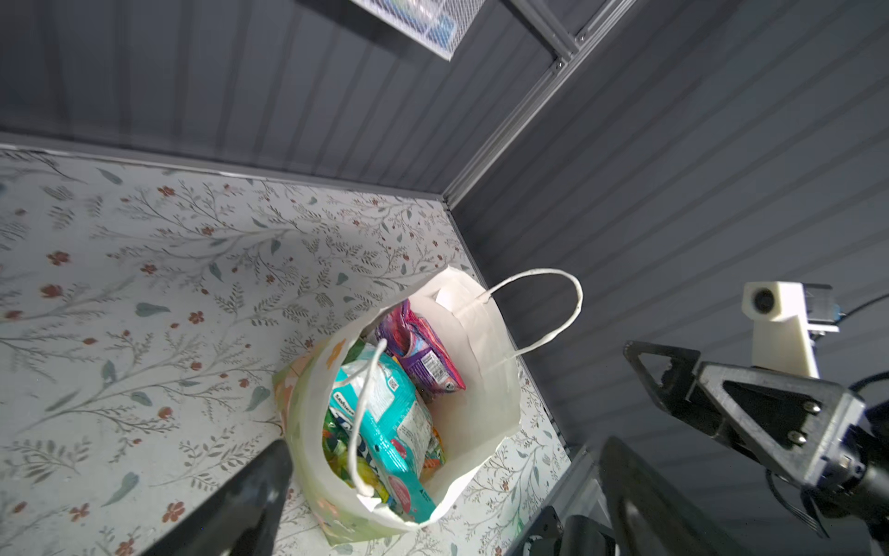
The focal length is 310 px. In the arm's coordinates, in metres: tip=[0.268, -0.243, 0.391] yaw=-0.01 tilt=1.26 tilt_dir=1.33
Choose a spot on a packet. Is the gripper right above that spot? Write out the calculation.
Packet: pixel (415, 346)
Where the gripper would land: (227, 541)
Offset right in the image ~ 0.098 m
Offset up in the image ~ 0.159 m
Image right, in the arm's axes = (cos(yaw), sin(yaw)) = (cos(-0.01), sin(-0.01)) = (1.000, -0.010)
Image up, in the arm's axes = (-sin(yaw), cos(yaw)) = (0.010, 1.000)
Move = offset right * image right + offset up * image up = 0.098 * (1.000, -0.010) + 0.159 * (0.010, 1.000) = (0.100, 0.158) m
Goal = tip + move = (0.268, -0.243) + (0.100, 0.158) = (0.368, -0.085) m
Distance to move = sqrt(0.100**2 + 0.158**2) = 0.187 m
Lined up (within 0.02 m)? 0.187 >= 0.02, so no
